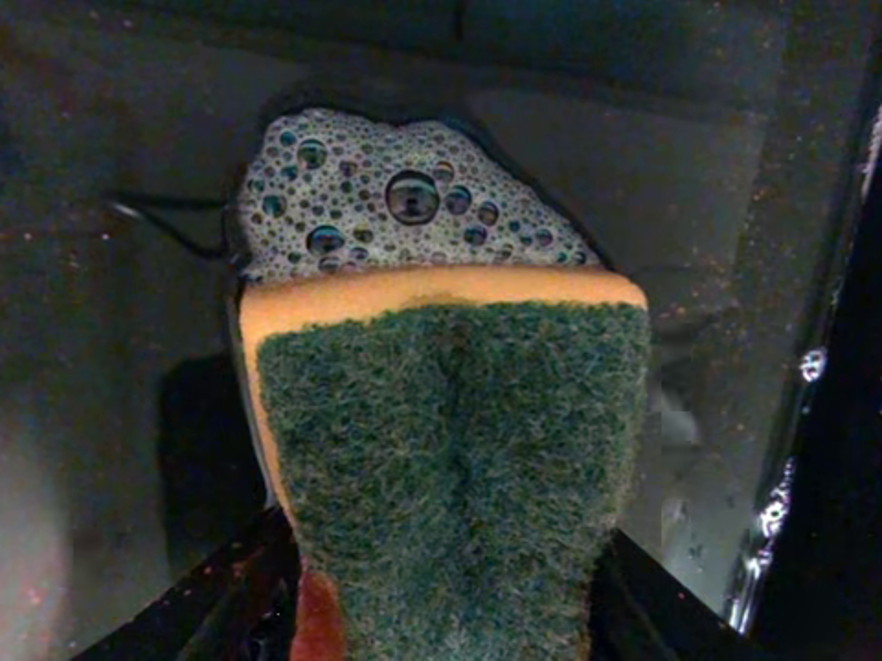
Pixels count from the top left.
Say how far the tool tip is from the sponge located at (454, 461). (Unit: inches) 0.9
